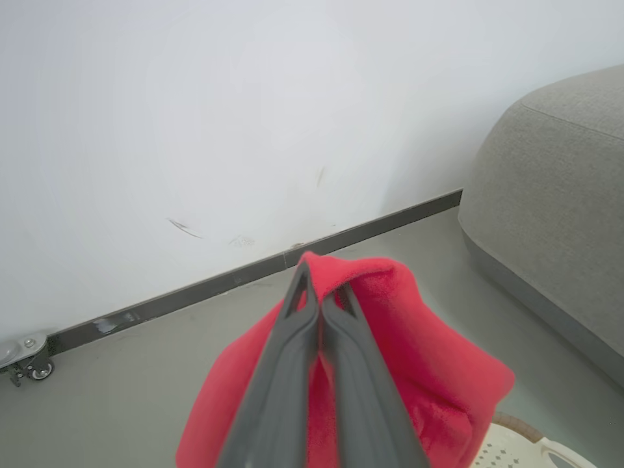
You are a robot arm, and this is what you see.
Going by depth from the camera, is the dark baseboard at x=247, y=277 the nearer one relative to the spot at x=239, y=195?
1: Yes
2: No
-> 2: No
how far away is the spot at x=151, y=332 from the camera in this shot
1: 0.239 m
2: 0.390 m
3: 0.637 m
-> 3: 0.637 m
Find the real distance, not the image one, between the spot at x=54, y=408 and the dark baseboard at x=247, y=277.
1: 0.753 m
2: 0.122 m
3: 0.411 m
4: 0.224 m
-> 3: 0.411 m
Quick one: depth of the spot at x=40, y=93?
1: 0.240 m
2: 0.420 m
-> 2: 0.420 m
